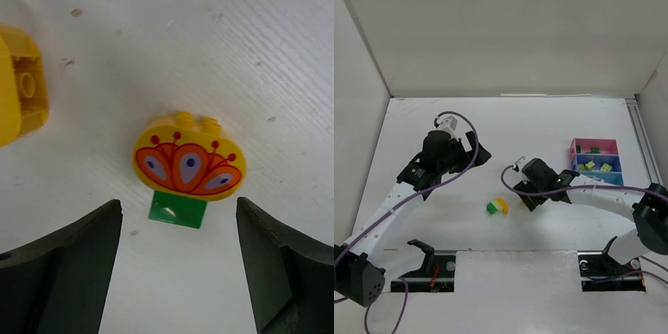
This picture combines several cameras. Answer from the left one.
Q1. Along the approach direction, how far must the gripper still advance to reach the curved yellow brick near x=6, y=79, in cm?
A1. 3.6 cm.

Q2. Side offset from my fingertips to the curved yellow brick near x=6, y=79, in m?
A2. 0.082 m left.

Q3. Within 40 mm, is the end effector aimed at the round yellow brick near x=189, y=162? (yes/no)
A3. Yes.

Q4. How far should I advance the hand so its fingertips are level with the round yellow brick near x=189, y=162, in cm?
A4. 1.7 cm.

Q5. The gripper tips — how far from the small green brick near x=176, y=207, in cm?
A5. 1.1 cm.

